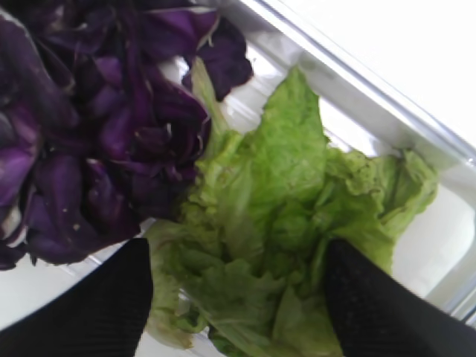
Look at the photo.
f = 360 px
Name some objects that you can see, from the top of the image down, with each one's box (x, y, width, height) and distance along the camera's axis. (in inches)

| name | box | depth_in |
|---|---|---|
| purple cabbage | [0, 0, 252, 270] | 5.1 |
| metal tray | [46, 0, 430, 357] | 5.8 |

